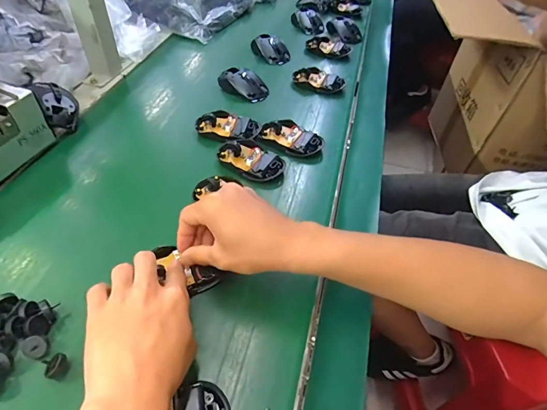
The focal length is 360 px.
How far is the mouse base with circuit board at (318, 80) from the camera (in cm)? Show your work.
Endpoints: (293, 73), (344, 87)
Actual span ≈ 9.5 cm
Apparent span = √((344 − 293)² + (87 − 73)²) = 53 px
Depth = focal length × actual span / apparent span = 360 × 9.5 / 53 = 64.5 cm
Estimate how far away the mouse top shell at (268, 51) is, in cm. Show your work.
Endpoints: (254, 38), (289, 61)
Actual span ≈ 8.2 cm
Apparent span = √((289 − 254)² + (61 − 38)²) = 42 px
Depth = focal length × actual span / apparent span = 360 × 8.2 / 42 = 70.3 cm
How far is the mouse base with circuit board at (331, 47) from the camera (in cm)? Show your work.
Endpoints: (305, 42), (350, 52)
Actual span ≈ 9.4 cm
Apparent span = √((350 − 305)² + (52 − 42)²) = 46 px
Depth = focal length × actual span / apparent span = 360 × 9.4 / 46 = 73.6 cm
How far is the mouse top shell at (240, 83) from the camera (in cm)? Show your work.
Endpoints: (220, 74), (269, 94)
Actual span ≈ 9.0 cm
Apparent span = √((269 − 220)² + (94 − 74)²) = 53 px
Depth = focal length × actual span / apparent span = 360 × 9.0 / 53 = 61.1 cm
